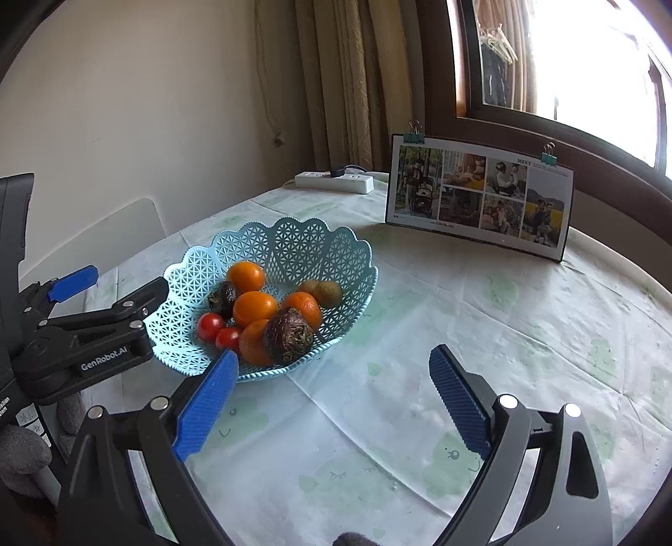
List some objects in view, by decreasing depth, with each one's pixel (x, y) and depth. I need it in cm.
- white power strip: [363, 184]; 51.1 cm
- teal binder clip: [416, 136]; 33.2 cm
- light blue plastic basket: [291, 251]; 30.4 cm
- photo desk calendar: [512, 200]; 29.5 cm
- orange fruit: [246, 276]; 25.8 cm
- brown kiwi: [328, 294]; 22.3 cm
- orange fruit: [249, 307]; 21.6 cm
- red tomato: [209, 325]; 20.8 cm
- orange fruit: [305, 303]; 20.7 cm
- red tomato: [228, 337]; 20.2 cm
- orange fruit: [252, 348]; 18.5 cm

